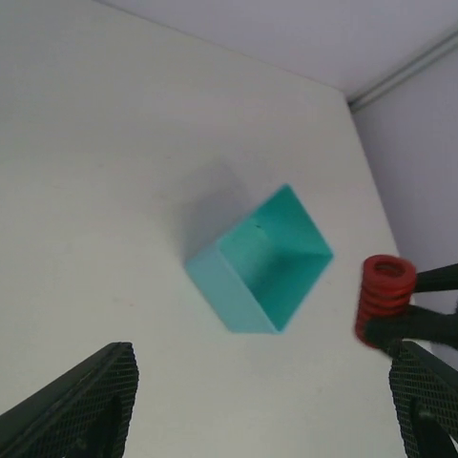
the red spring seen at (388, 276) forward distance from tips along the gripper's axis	11.0 cm.
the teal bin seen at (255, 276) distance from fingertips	35.1 cm.
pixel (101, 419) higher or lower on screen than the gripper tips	Lower.
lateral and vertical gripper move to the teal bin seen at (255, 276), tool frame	0.3 cm left, then 16.6 cm down.
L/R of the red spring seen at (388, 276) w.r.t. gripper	Right.
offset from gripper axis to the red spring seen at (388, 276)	7.4 cm right, then 4.2 cm down.
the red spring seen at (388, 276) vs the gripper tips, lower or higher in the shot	Higher.
